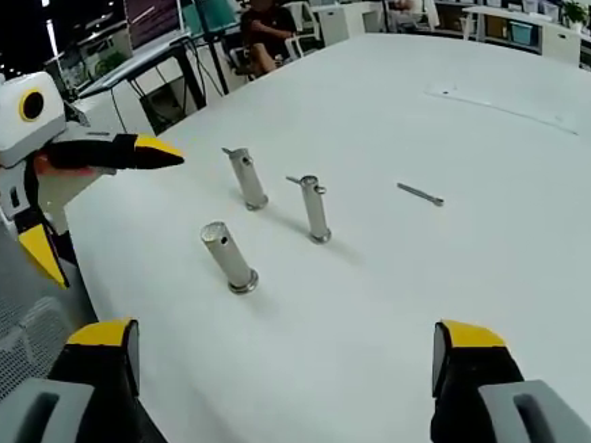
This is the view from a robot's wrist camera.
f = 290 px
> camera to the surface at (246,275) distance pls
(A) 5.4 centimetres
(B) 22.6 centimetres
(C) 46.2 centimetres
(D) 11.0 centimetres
B
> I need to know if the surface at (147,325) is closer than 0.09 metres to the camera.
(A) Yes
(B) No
B
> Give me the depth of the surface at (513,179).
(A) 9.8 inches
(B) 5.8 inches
A
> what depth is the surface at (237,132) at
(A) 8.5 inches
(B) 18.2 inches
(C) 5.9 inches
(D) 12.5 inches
B
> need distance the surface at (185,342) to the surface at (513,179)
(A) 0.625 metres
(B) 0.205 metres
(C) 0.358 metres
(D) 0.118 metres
C
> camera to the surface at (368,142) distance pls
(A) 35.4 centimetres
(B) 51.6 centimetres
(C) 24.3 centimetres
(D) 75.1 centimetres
A
